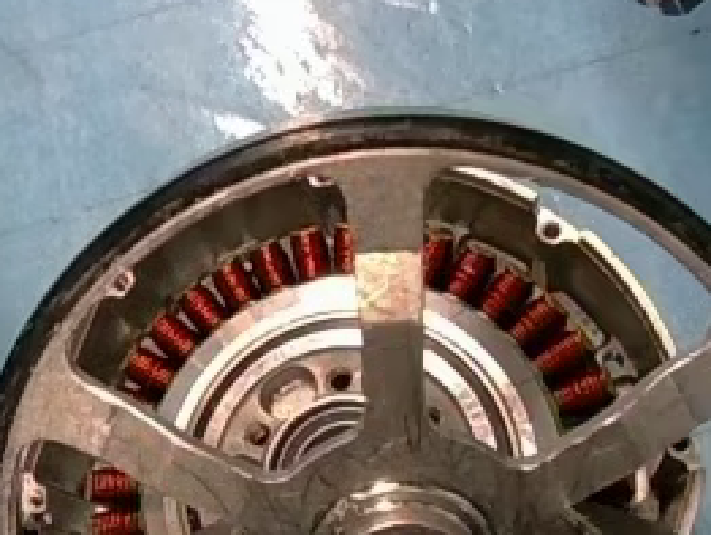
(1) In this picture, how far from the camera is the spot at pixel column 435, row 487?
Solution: 0.096 m
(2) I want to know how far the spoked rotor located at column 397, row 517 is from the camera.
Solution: 0.095 m
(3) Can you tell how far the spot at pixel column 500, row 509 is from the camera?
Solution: 0.097 m
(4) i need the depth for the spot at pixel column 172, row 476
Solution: 0.099 m
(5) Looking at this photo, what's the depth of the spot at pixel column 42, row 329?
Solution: 0.102 m
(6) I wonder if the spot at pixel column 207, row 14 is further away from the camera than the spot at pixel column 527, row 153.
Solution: yes
